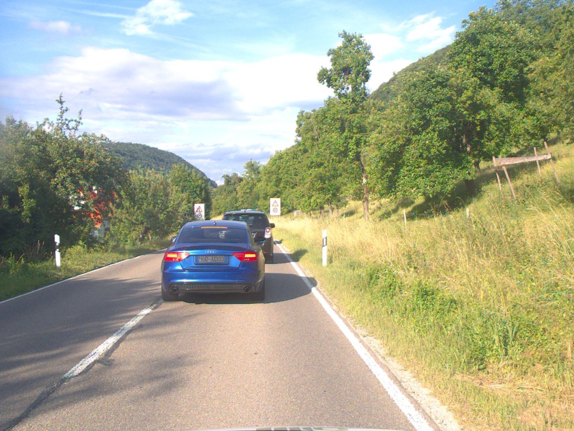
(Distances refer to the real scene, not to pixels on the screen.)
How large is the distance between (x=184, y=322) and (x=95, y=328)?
4.06 feet

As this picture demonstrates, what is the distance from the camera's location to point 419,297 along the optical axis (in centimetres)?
847

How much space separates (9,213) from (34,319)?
11.3 meters

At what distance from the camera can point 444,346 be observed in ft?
21.4

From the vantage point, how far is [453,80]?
23512mm

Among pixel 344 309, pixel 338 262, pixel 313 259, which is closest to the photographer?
pixel 344 309

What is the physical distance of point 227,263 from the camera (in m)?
9.53

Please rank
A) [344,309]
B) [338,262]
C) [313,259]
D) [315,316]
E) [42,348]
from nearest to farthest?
[42,348] → [315,316] → [344,309] → [338,262] → [313,259]

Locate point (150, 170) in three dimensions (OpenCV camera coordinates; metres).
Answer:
(-11.41, -3.55, 48.26)

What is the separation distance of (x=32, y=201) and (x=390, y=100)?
17750 mm

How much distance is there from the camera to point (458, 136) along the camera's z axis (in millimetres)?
28156

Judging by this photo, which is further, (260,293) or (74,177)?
(74,177)

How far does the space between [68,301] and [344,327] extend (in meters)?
5.35

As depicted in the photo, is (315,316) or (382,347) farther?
(315,316)

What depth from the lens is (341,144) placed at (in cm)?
2976

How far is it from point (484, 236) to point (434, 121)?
1205 cm

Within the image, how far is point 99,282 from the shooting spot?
1351 cm

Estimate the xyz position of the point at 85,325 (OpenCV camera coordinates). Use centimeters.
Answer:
(-281, 147, 802)

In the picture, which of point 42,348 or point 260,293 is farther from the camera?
point 260,293

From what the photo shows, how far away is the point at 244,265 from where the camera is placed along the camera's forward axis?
9464 millimetres

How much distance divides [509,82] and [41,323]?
23.5 meters

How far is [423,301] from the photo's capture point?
27.7 feet

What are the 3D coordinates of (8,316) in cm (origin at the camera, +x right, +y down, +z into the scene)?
(-435, 150, 895)
